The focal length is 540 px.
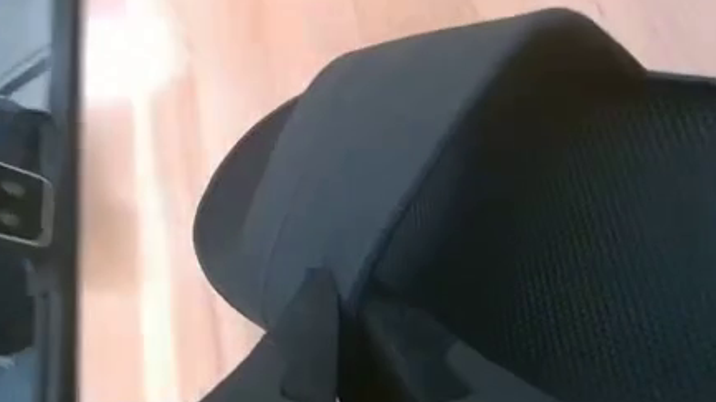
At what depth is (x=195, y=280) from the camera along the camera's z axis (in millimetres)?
242

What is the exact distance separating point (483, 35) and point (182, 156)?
0.611 ft

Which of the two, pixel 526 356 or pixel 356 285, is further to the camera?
pixel 526 356

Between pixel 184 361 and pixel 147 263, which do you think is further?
pixel 147 263

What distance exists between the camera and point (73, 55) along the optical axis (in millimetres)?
346

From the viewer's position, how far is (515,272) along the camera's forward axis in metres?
0.134

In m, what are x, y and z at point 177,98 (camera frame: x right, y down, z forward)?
(-0.098, -0.056, 0.285)

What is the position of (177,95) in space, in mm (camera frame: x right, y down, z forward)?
(-98, -58, 285)

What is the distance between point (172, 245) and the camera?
255 millimetres

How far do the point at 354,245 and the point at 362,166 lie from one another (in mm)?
22

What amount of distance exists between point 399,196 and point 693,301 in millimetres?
76

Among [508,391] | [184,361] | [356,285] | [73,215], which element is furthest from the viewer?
[73,215]

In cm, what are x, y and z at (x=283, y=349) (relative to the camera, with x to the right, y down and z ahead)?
(-1.0, 1.9, 6.8)

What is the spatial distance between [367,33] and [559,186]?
0.421ft

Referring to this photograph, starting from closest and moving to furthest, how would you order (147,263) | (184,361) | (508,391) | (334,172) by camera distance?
(508,391), (334,172), (184,361), (147,263)

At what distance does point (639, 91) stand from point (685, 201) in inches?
1.20

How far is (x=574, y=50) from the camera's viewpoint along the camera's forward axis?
0.452ft

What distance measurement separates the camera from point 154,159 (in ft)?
0.915

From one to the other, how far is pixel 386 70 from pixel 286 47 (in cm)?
13.3

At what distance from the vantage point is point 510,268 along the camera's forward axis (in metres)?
0.134

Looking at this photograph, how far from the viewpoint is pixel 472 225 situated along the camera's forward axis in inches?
5.38

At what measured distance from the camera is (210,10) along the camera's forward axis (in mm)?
293

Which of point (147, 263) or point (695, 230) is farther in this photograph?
point (147, 263)
